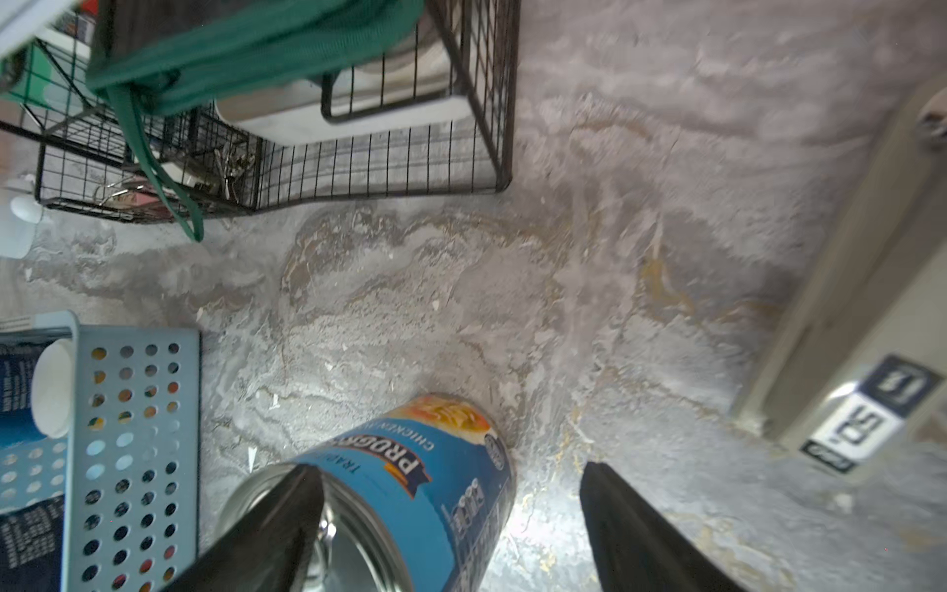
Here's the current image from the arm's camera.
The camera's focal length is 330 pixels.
How far away along the pointing direction is the light blue basket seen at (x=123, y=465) from the gripper fingertips? I need it in cm.
9.8 cm
Must the jaws be moved left so they line up with the metal pull-tab can? (Y/N)
Y
The light blue basket sits on which side of the fingers, left or right?
Left
